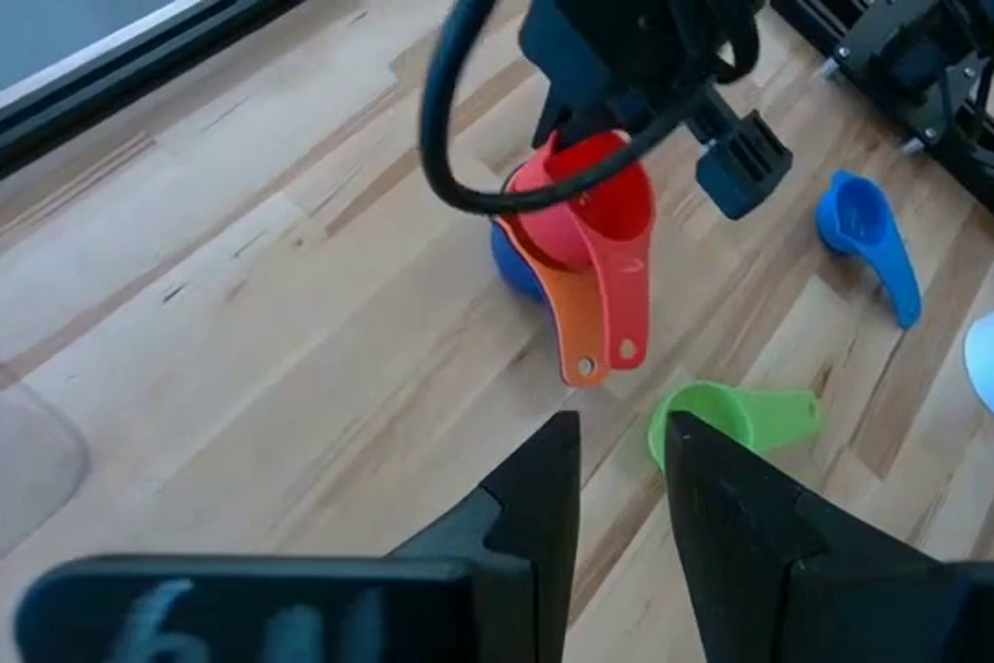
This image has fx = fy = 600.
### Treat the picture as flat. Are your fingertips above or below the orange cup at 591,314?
below

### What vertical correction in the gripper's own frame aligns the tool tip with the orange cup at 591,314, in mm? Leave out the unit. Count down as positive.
50

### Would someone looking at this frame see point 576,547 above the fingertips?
no

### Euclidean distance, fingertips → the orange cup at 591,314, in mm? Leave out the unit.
239

